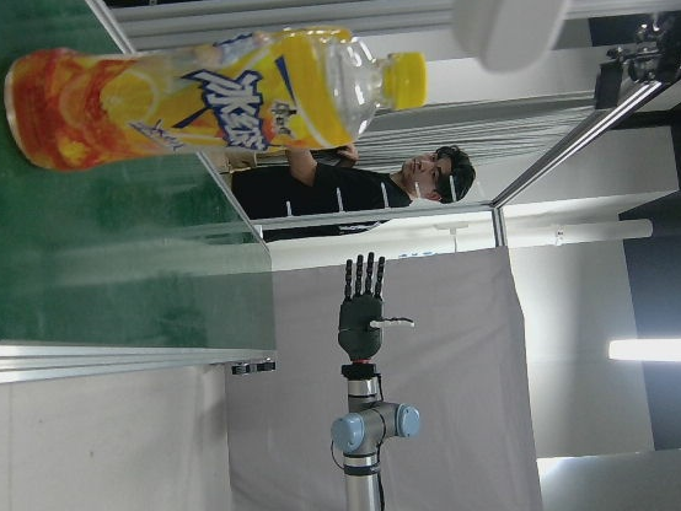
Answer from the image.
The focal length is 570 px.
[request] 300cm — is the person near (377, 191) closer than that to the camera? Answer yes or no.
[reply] Yes
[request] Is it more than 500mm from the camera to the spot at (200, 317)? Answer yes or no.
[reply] Yes
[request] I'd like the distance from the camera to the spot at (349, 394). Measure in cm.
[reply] 140.9cm from the camera.
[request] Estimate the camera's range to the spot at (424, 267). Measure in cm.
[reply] 181.9cm.
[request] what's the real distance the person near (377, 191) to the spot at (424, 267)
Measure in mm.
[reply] I get 333mm.
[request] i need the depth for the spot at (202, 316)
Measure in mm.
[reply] Roughly 684mm from the viewpoint.
